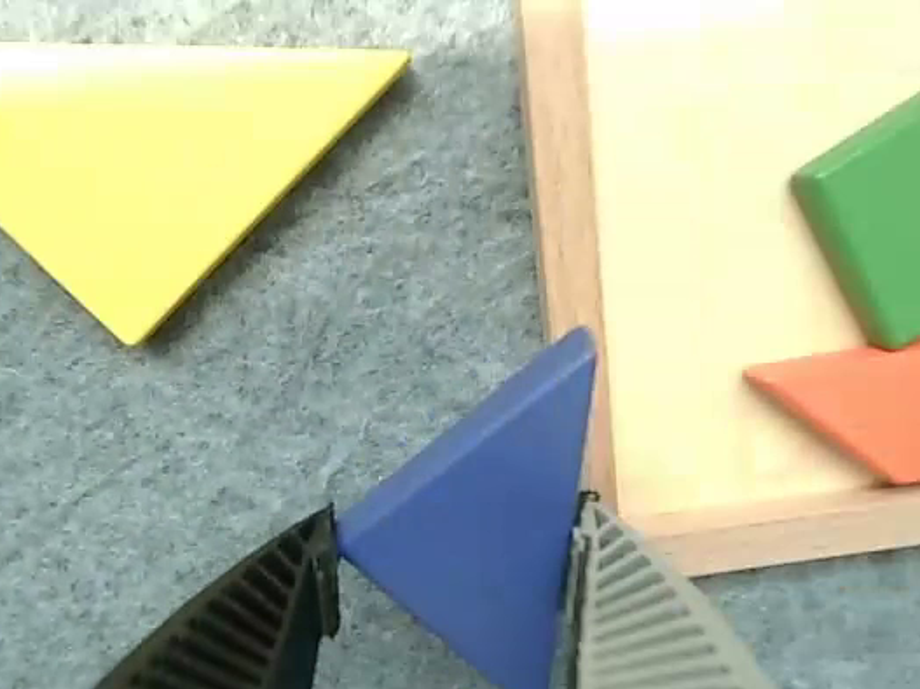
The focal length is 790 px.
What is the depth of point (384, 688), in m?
0.171
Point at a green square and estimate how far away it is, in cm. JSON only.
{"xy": [871, 196], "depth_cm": 12.7}
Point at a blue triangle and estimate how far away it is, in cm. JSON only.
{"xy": [460, 536], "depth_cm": 11.9}
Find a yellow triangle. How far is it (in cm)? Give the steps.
Location: (126, 164)
Opposite edges: (117, 335), (121, 46)
Size in pixels = sqrt((121 - 117)^2 + (335 - 46)^2) = 289 px
Physical size ≈ 4.7 cm
Depth = focal length * physical size / size in pixels = 790 * 4.7 / 289 = 12.8 cm
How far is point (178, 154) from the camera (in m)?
0.129
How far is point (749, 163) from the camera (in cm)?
13.3
